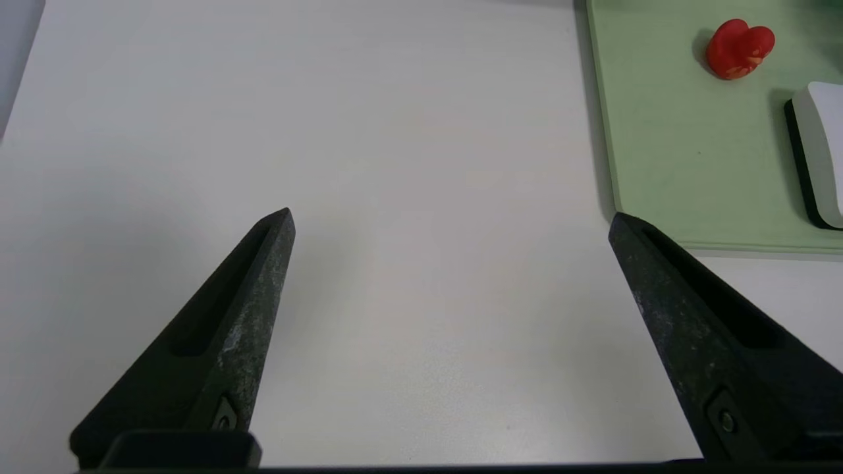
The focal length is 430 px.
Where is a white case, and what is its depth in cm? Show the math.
Position in the image: (820, 151)
Edges: (813, 81), (813, 224)
Apparent span = 224 - 81 = 143 px
Physical span ~ 12.1 cm
Depth = focal length * physical span / apparent span = 430 * 12.1 / 143 = 36.4 cm
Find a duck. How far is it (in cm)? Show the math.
Position in the image: (739, 49)
Edges: (717, 30), (757, 65)
Apparent span = sqrt((757 - 717)**2 + (65 - 30)**2) = 53 px
Physical span ~ 4.5 cm
Depth = focal length * physical span / apparent span = 430 * 4.5 / 53 = 36.5 cm
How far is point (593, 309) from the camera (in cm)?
29.7
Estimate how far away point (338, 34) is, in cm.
33.6
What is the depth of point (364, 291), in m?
0.28
